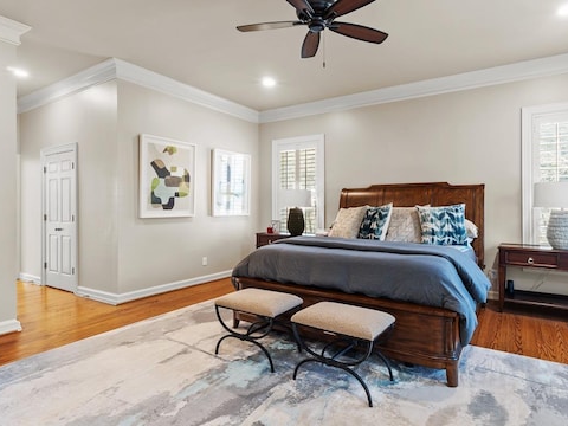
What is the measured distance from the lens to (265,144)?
6.19 m

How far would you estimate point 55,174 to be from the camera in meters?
5.07

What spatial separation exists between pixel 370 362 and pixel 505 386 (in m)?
0.87

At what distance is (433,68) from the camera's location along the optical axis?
13.3 feet

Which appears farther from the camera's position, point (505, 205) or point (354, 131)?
point (354, 131)

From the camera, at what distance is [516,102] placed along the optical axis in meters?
3.96

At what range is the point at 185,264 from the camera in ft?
16.5

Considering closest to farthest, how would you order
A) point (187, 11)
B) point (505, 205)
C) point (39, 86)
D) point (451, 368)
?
point (451, 368)
point (187, 11)
point (505, 205)
point (39, 86)

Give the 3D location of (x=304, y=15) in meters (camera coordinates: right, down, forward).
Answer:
(0.15, -1.40, 2.46)

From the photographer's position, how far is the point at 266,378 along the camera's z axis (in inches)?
92.6

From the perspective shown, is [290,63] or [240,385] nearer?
[240,385]

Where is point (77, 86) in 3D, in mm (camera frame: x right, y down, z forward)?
(-2648, -1626, 4643)

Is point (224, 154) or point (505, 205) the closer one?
point (505, 205)

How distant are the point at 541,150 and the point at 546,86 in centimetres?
73

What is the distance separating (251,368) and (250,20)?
2946 millimetres

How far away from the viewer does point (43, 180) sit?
526cm

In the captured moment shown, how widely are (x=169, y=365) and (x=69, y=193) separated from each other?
335cm

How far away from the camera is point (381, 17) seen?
9.89 feet

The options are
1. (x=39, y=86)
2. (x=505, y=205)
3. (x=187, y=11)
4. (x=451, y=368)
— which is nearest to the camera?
(x=451, y=368)

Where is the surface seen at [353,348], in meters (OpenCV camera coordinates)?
(0.55, 1.06, 2.67)

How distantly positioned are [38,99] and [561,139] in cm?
687

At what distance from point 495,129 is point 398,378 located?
3.34 metres

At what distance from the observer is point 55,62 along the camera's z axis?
4.17 metres
